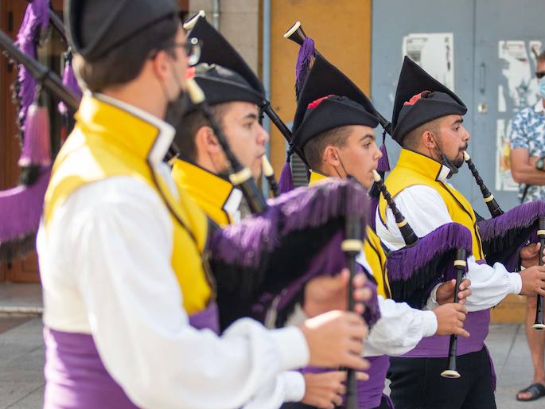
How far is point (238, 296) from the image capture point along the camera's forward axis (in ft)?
10.1

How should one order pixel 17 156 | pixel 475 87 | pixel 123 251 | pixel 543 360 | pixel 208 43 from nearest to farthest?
1. pixel 123 251
2. pixel 208 43
3. pixel 543 360
4. pixel 475 87
5. pixel 17 156

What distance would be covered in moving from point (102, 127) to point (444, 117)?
8.35ft

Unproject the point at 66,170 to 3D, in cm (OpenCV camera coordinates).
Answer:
(-42, -7, 283)

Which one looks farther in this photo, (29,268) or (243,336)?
(29,268)

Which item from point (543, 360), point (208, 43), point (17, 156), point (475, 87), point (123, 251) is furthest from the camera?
point (17, 156)

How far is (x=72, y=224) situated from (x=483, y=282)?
8.14 ft

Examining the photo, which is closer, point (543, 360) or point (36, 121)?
point (36, 121)

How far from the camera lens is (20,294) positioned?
11968 mm

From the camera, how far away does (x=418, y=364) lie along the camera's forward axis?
16.4 feet

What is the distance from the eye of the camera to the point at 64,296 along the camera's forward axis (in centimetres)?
283

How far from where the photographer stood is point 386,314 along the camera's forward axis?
425 centimetres

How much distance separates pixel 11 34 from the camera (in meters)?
12.8

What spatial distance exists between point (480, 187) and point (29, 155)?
3.13 m

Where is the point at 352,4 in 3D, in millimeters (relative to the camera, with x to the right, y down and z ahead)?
(640, -1596, 10802)

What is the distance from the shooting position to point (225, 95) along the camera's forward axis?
3596 mm

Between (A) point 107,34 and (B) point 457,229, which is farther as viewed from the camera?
(B) point 457,229

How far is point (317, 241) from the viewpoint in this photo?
300 centimetres

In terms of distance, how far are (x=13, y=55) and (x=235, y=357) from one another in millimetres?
920

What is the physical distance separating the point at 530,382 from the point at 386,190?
158 inches

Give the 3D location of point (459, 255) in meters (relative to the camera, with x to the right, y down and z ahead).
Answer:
(0.65, 0.18, 4.70)

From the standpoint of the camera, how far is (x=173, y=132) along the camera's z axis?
115 inches

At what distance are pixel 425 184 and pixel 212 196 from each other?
1642 mm
